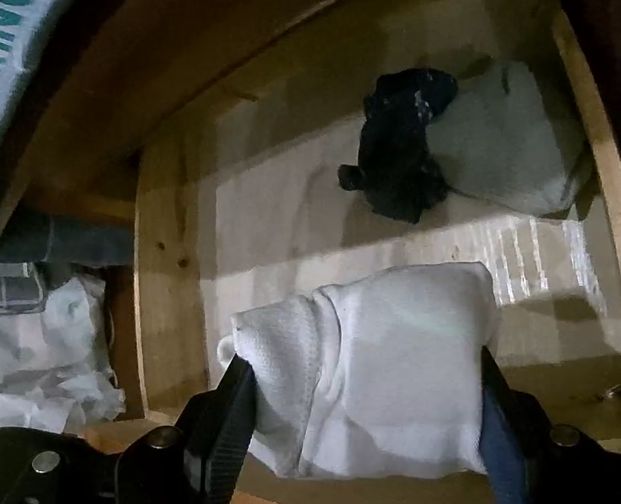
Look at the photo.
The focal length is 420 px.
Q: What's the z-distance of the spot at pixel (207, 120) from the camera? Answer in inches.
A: The depth of the spot at pixel (207, 120) is 15.5 in.
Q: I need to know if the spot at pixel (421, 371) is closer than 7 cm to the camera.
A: nope
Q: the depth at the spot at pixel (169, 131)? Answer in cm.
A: The estimated depth of the spot at pixel (169, 131) from the camera is 39.1 cm.
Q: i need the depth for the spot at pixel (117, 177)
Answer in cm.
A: The camera sees the spot at pixel (117, 177) at a depth of 37.0 cm.
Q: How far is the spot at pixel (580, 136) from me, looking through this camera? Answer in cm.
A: The camera sees the spot at pixel (580, 136) at a depth of 15.9 cm.
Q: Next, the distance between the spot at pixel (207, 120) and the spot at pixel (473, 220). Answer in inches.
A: The vector from the spot at pixel (207, 120) to the spot at pixel (473, 220) has a length of 11.1 in.
